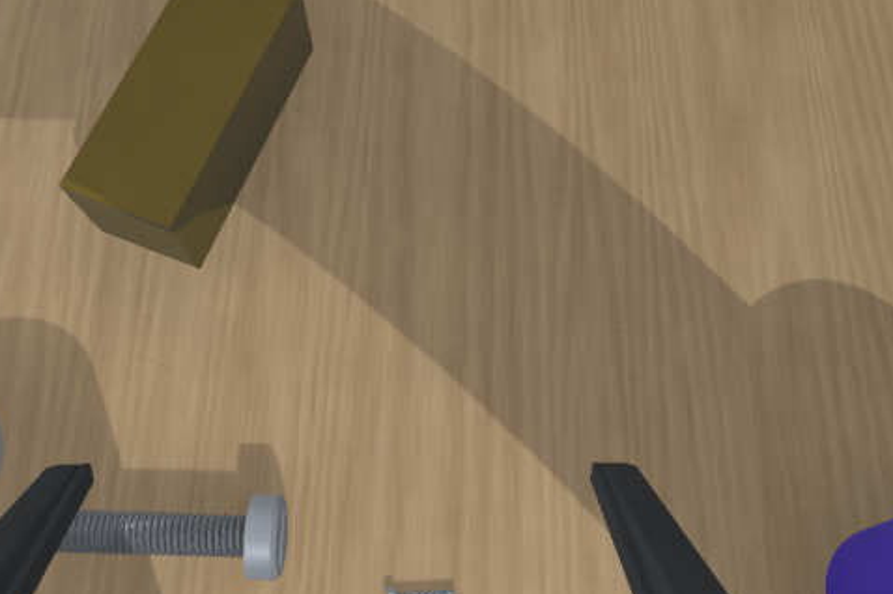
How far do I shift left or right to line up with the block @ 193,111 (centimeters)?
left 6.9 centimeters
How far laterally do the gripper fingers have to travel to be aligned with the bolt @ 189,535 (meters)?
left 0.063 meters
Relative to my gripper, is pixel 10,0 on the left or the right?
left
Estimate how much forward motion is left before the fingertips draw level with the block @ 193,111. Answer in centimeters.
~18.9 centimeters
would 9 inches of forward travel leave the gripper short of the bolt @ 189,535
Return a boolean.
false
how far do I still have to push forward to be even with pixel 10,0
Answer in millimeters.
~289 millimeters
